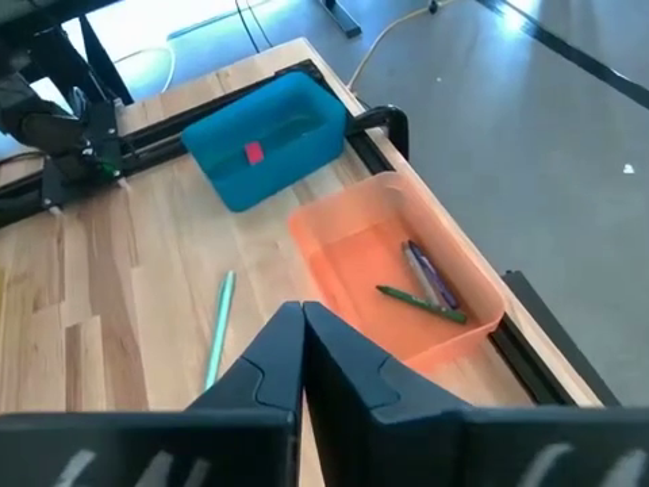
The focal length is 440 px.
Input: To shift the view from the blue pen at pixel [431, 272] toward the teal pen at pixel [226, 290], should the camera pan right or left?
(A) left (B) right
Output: (A)
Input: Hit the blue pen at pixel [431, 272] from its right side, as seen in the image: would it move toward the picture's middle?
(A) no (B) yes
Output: (B)
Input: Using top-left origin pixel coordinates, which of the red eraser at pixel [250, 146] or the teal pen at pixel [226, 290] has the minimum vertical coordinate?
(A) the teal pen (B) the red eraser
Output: (B)
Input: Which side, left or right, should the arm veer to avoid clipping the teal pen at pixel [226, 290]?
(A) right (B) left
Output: (A)
